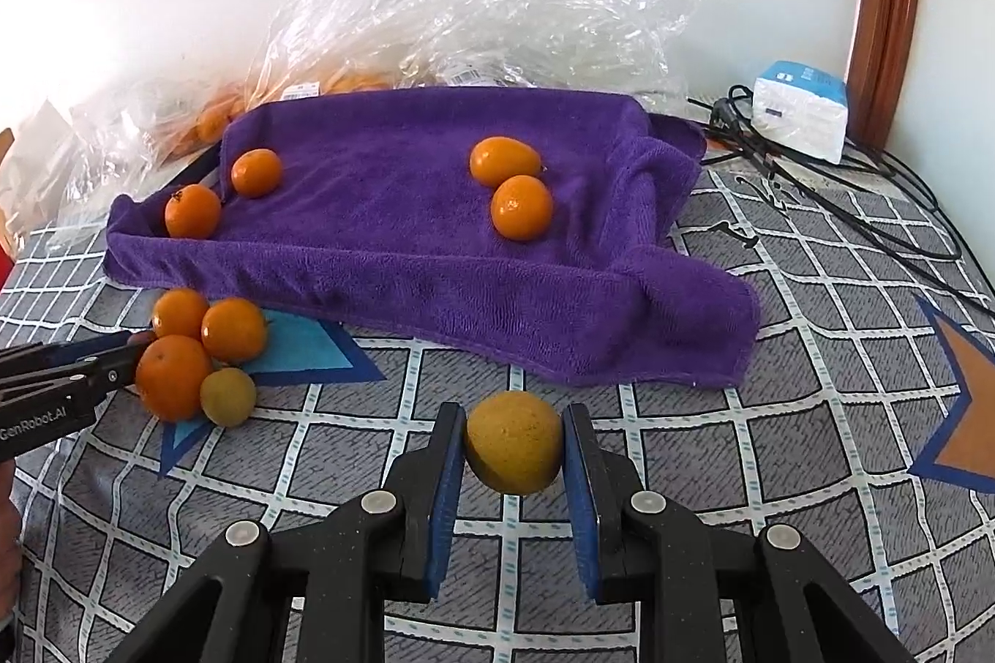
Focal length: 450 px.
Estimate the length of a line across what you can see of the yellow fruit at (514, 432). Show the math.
Physical size ~ 2.7 cm
Opposite edges: (514, 390), (514, 495)
Apparent size = 495 - 390 = 105 px
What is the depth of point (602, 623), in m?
0.11
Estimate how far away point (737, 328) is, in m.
0.16
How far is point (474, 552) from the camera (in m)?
0.13
